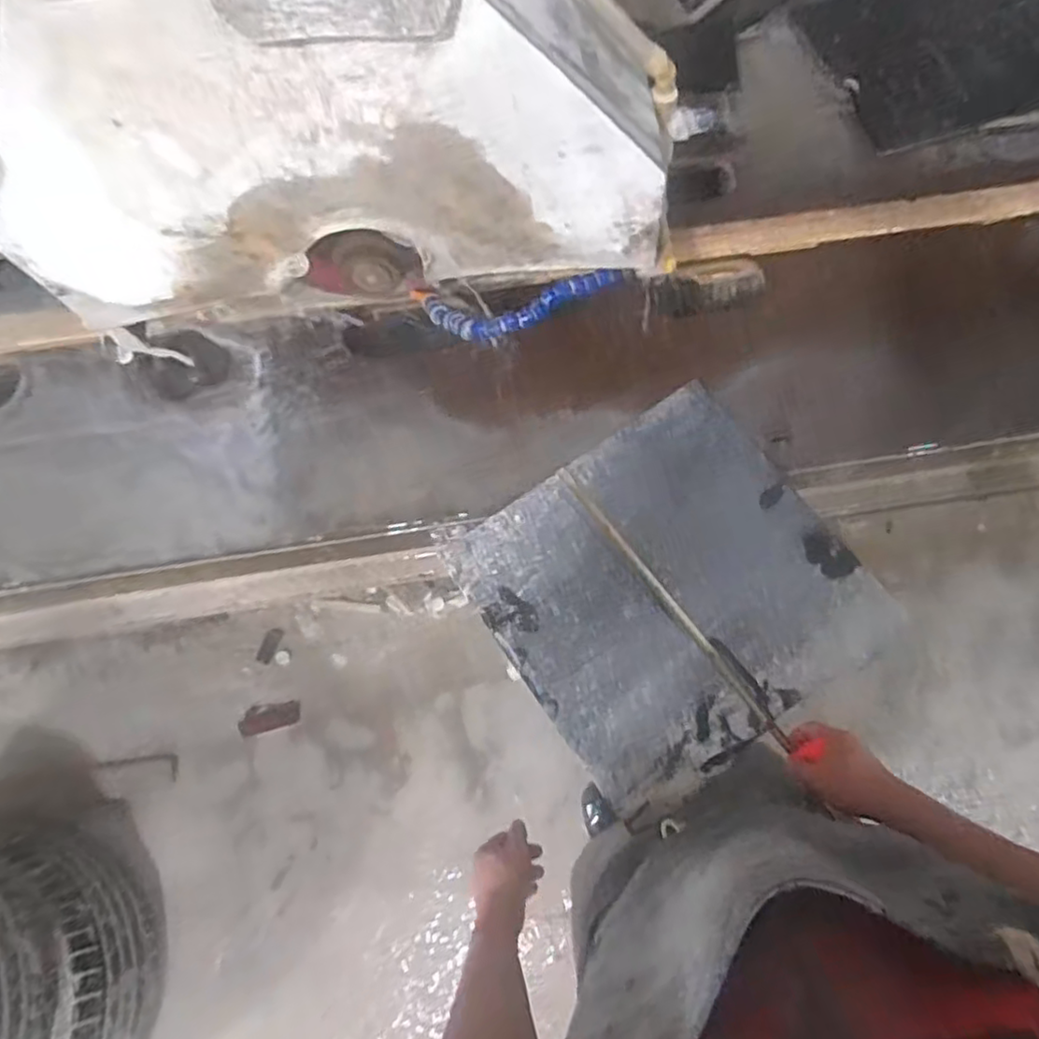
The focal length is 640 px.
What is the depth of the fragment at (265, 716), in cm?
144.3
